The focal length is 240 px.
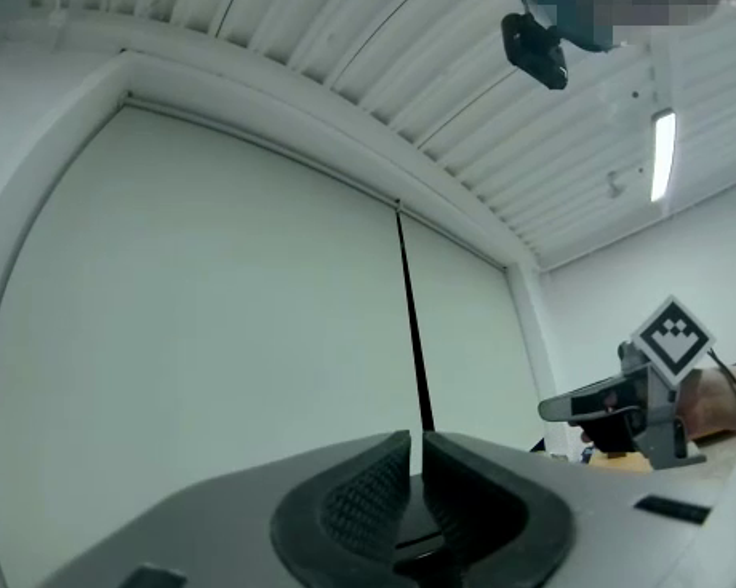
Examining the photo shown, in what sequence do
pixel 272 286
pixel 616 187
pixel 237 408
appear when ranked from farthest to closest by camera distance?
pixel 616 187
pixel 272 286
pixel 237 408

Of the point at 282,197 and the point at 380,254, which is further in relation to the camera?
the point at 380,254

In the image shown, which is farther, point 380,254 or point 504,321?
point 504,321

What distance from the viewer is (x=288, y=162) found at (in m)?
1.298

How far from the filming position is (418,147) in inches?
64.54

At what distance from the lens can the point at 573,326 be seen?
259.4 cm

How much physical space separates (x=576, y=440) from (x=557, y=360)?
96.3cm

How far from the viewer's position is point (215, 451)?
2.026 feet

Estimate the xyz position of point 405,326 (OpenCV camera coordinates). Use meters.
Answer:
(0.205, 0.182, 1.316)

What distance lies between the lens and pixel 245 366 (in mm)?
790

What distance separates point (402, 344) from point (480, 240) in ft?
5.085

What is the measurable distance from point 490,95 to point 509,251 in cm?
170.1

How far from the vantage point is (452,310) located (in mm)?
1627

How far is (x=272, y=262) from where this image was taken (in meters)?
1.013

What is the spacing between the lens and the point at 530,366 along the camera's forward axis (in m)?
2.147

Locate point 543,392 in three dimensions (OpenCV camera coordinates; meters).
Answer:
(1.809, 1.033, 1.985)

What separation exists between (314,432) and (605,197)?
11.370 feet

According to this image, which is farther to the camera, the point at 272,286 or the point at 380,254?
the point at 380,254

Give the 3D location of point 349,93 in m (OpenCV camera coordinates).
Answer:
(-0.161, -1.257, 1.309)

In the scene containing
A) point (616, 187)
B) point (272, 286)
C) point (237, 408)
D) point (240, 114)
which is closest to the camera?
point (237, 408)

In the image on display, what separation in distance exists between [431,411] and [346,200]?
4.298 ft

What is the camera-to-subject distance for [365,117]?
140.0 centimetres

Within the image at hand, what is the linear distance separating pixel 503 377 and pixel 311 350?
1.594m
